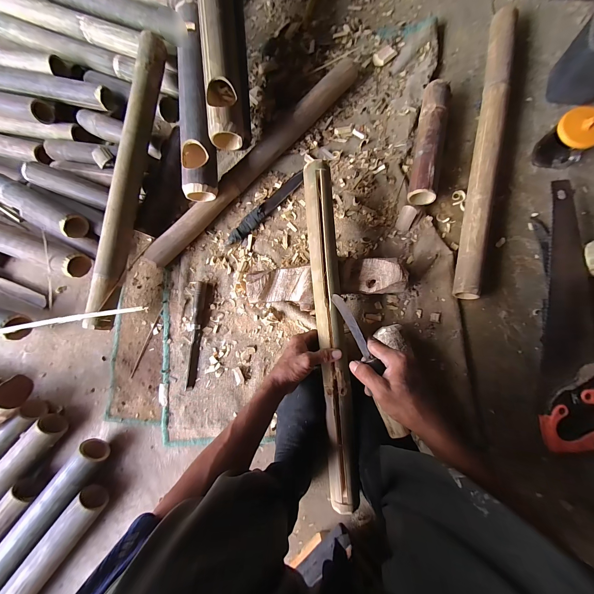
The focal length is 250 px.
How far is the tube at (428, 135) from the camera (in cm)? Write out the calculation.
Edges: (439, 79), (419, 207)
Actual size ≈ 28.7 cm
Size in the image = √((439 - 419)² + (207 - 79)²) = 130 px
Distance from the camera = focal length · actual size / size in the image = 250 · 28.7 / 130 = 55.2 cm
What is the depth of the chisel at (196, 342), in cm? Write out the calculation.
Edges: (201, 281), (190, 389)
Actual size ≈ 24.7 cm
Size in the image = √((201 - 190)² + (389 - 281)²) = 109 px
Distance from the camera = focal length · actual size / size in the image = 250 · 24.7 / 109 = 56.7 cm
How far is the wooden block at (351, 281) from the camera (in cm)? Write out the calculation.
Edges: (246, 297), (407, 275)
Actual size ≈ 33.5 cm
Size in the image = √((407 - 246)² + (297 - 275)²) = 162 px
Distance from the camera = focal length · actual size / size in the image = 250 · 33.5 / 162 = 51.7 cm
